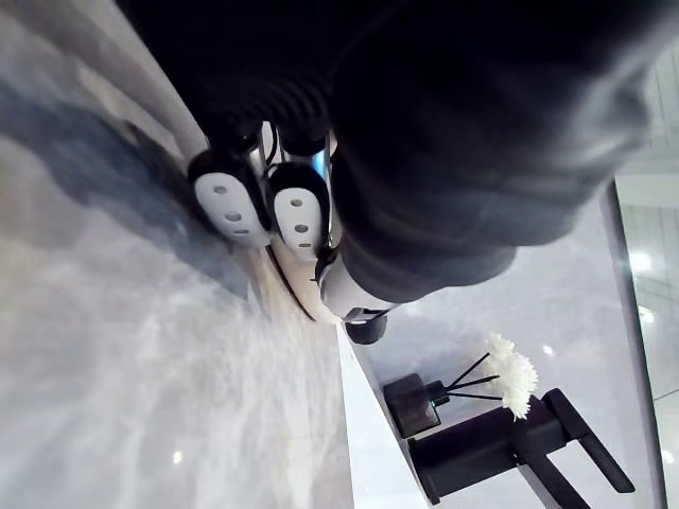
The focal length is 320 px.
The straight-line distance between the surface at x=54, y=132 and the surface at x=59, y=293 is 34 millimeters.
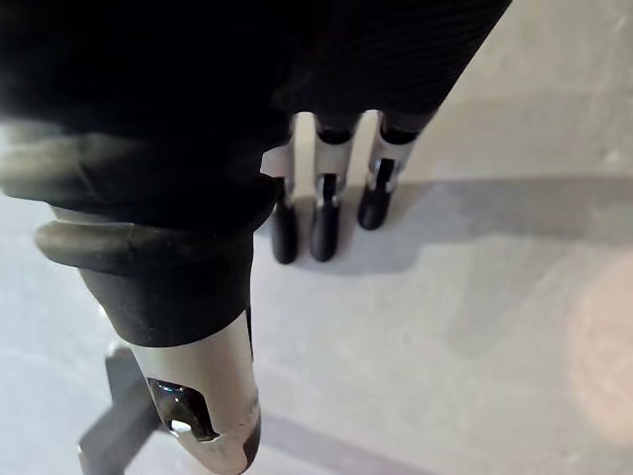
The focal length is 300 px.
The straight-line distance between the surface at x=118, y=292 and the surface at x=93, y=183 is 23 millimeters.
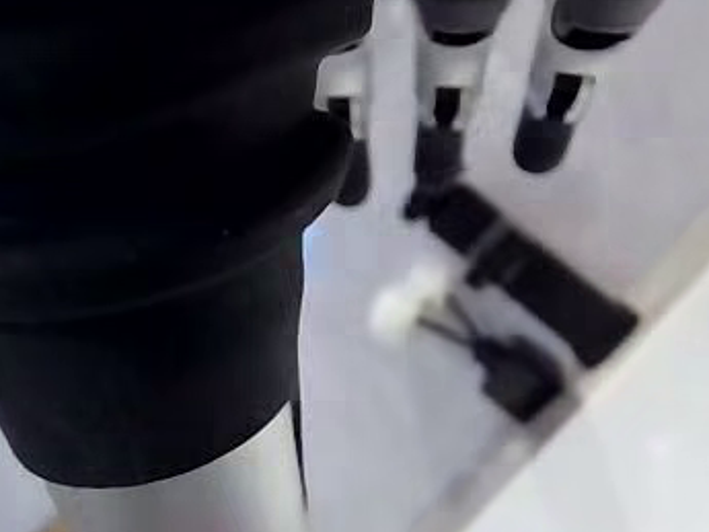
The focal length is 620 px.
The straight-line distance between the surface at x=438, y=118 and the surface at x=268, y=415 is 96 millimeters.
